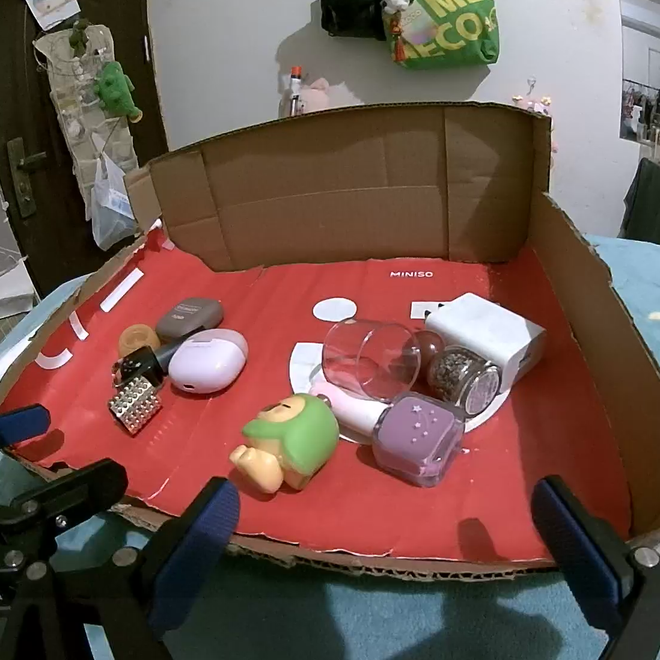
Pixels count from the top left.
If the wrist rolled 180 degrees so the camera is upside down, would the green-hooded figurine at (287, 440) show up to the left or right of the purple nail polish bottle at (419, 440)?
right

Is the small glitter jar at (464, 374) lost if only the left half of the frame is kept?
yes

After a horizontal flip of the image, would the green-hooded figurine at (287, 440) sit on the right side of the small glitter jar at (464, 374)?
yes

